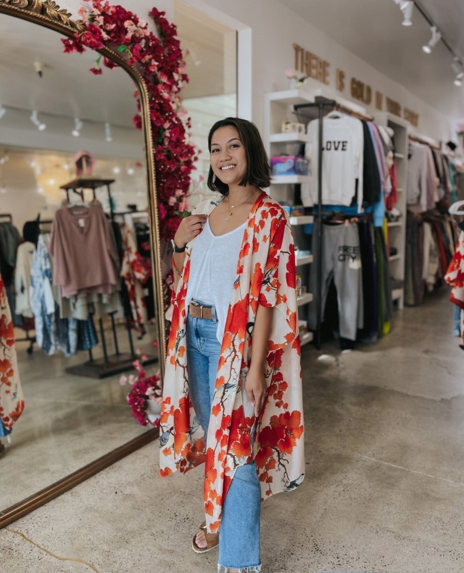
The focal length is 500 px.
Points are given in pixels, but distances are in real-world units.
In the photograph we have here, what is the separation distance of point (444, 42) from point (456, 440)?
14.0ft

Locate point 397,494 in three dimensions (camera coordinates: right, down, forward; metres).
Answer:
(0.77, 0.96, 2.31)

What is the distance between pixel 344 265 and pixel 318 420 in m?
1.67

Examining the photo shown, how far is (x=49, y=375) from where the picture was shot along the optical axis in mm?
3734

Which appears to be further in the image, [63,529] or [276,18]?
[276,18]

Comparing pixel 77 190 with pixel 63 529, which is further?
pixel 77 190

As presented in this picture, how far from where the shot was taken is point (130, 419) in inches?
125

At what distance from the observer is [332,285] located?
15.0ft

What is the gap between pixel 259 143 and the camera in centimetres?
167

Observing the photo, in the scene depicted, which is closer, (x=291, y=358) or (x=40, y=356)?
(x=291, y=358)

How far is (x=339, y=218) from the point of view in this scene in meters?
4.49

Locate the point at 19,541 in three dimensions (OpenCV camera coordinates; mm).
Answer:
(-873, 1046, 2047)

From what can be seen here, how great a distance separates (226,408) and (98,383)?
236 centimetres

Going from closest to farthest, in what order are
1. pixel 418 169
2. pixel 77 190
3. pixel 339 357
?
pixel 77 190, pixel 339 357, pixel 418 169

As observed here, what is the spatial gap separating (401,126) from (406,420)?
13.2ft

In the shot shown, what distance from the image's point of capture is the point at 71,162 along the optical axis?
3.40 meters

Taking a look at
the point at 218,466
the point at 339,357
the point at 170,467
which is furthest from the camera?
the point at 339,357

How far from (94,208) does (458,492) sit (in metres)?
2.90

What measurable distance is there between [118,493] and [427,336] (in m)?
3.68

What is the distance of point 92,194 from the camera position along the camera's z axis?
12.0 feet

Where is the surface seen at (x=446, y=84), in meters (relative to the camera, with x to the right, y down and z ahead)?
(3.09, -2.92, 7.21)

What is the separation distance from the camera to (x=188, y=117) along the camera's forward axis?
313 cm

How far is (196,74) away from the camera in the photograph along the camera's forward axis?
4797 millimetres
